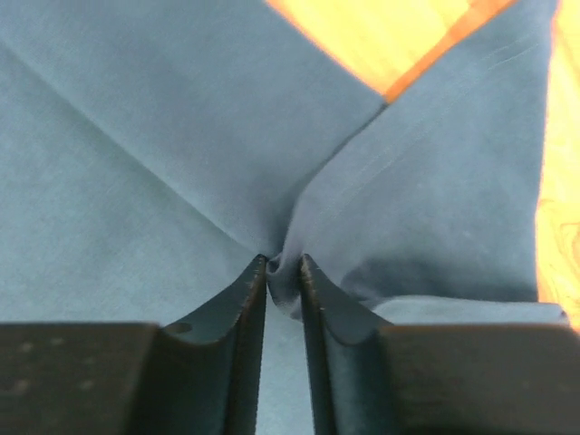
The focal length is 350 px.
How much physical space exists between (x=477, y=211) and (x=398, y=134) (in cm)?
6.0

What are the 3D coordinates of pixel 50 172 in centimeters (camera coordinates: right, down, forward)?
(-9.0, -1.6, 13.2)

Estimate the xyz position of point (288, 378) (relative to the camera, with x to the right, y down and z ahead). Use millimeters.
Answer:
(1, 86, 185)

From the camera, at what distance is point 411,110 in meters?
0.157

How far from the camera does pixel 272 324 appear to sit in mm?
173

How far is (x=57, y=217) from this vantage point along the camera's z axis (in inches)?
5.37

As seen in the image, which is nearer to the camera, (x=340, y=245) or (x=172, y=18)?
(x=172, y=18)

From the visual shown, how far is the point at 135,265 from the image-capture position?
149 millimetres

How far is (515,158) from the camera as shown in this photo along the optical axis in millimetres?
173

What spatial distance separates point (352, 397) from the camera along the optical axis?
4.9cm

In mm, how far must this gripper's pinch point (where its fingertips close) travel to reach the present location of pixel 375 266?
52

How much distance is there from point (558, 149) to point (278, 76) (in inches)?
6.45

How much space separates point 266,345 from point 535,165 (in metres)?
0.163

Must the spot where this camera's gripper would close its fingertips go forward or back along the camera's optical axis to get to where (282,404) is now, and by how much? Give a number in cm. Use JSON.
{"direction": "forward", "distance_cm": 3.9}

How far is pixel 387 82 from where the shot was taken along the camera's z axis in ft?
0.517

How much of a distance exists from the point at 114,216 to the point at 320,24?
0.115 m

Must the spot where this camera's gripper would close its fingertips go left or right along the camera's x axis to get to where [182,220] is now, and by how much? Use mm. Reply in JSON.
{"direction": "left", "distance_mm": 43}

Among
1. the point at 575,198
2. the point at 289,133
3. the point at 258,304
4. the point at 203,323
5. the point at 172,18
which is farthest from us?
the point at 575,198

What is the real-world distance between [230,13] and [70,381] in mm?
139

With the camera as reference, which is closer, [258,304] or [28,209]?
[258,304]

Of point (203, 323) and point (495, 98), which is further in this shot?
point (495, 98)

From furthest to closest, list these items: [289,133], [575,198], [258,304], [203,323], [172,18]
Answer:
[575,198] > [289,133] > [172,18] > [258,304] > [203,323]

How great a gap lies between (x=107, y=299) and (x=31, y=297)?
1.13 inches

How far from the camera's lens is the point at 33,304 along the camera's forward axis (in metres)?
0.142

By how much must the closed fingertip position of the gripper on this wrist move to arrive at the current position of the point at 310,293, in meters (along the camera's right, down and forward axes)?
(0.008, 0.002, -0.048)

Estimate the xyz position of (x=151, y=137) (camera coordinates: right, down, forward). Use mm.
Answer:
(-52, -30, 135)

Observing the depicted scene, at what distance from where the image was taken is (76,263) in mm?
143
